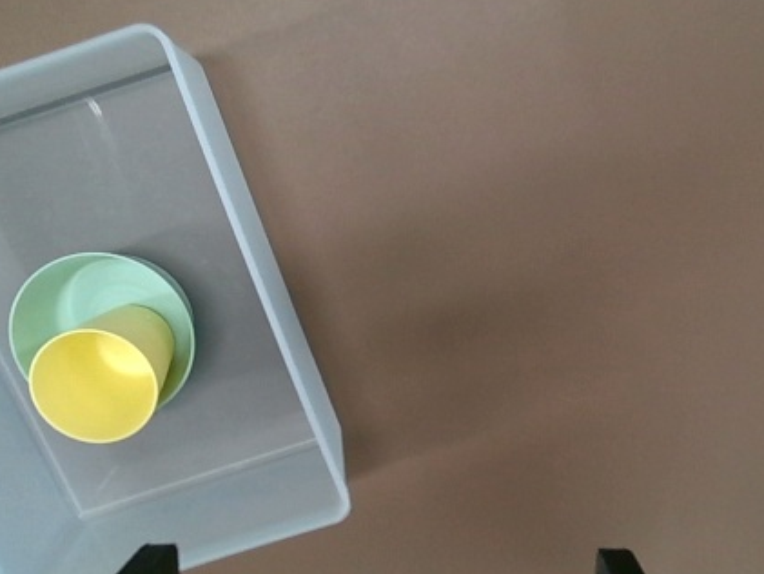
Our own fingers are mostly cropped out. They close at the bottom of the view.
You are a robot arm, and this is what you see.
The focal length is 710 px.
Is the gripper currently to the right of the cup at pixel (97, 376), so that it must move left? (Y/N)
Y
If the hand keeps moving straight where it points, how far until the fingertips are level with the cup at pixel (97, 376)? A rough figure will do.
about 0.32 meters
